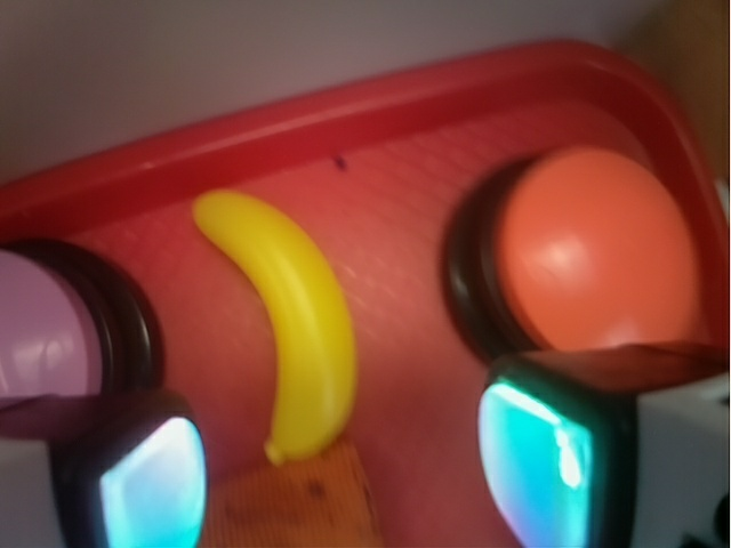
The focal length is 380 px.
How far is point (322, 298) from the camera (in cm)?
11.6
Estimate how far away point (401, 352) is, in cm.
13.7
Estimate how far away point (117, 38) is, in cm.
9.4
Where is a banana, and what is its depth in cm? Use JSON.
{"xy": [295, 282], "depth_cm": 11.5}
